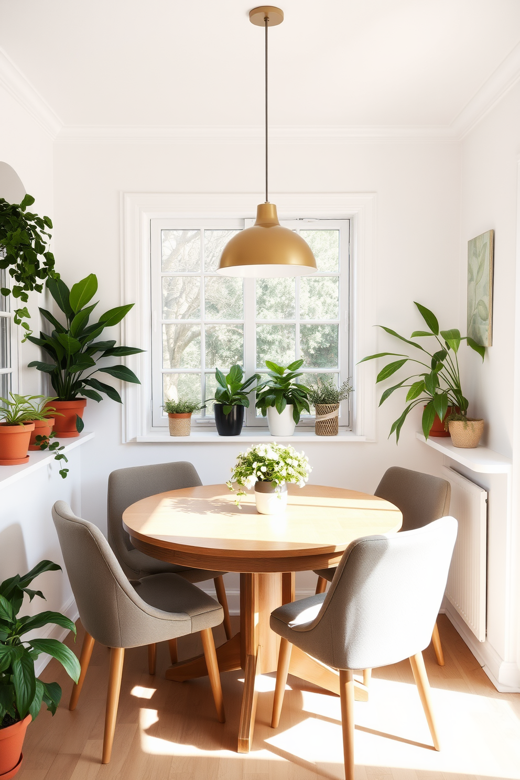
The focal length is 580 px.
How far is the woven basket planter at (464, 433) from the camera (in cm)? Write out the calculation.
Opposite edges: (448, 428), (483, 428)
True size ≈ 17.4 cm
Size in the image = 483 - 448 = 35 px
Depth = focal length * true size / size in the image = 580 * 17.4 / 35 = 288.3 cm
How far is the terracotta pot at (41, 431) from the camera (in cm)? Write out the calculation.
Opposite edges: (54, 418), (28, 450)
True size ≈ 19.5 cm
Size in the image = sqrt((54 - 28)^2 + (450 - 418)^2) = 41 px
Depth = focal length * true size / size in the image = 580 * 19.5 / 41 = 275.9 cm
